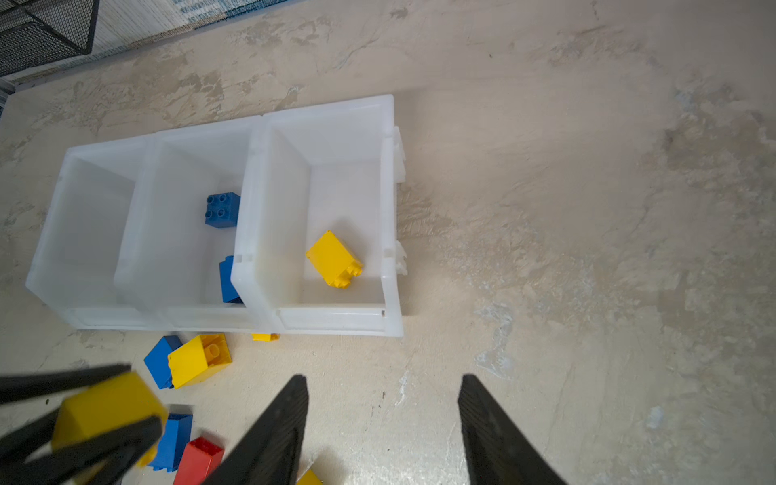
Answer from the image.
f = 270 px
Question: The blue brick at (176, 437) is the destination. Which way should the small yellow lego at (330, 256) be pushed: left or right?
Answer: Left

Question: is the small yellow lego at (330, 256) less than 0.017m across
Return a boolean.
Answer: False

Question: To get to the small yellow lego at (330, 256), does the blue brick at (176, 437) need to travel up or down in the frame?
Answer: Up

Question: In this photo, which way must the dark blue lego at (222, 213) travel vertically to reach the blue brick at (176, 437): up or down?
Answer: Down

